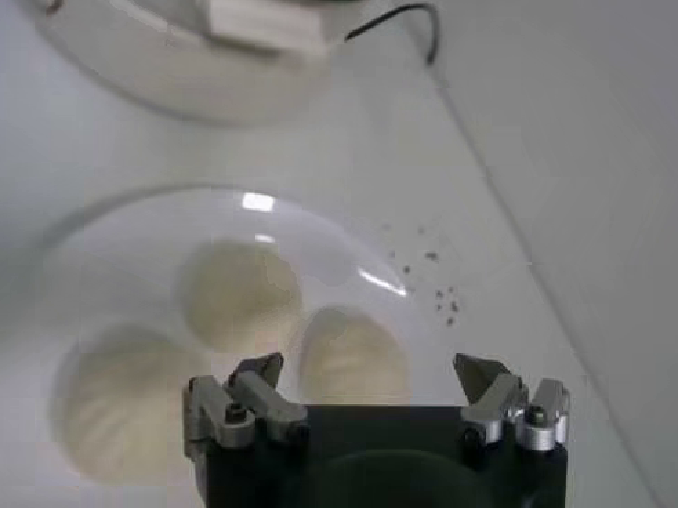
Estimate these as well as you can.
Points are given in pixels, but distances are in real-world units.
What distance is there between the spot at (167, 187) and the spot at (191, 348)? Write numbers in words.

Five inches.

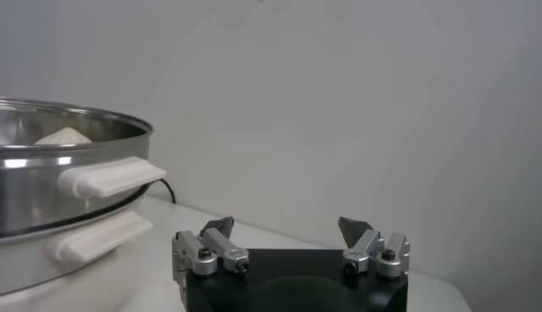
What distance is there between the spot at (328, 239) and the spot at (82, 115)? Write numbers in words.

Twenty inches.

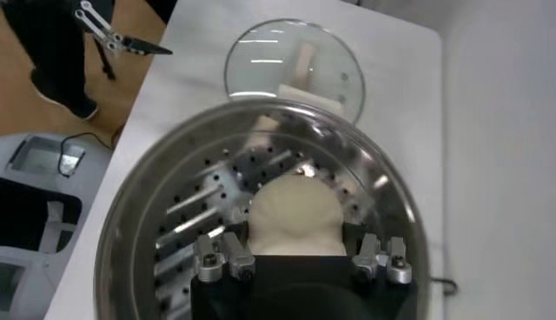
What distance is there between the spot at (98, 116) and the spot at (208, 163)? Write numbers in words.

Forty-four inches.

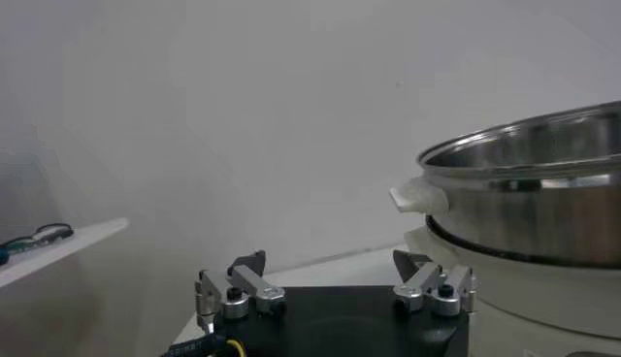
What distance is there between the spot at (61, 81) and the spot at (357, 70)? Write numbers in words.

Twenty-five inches.

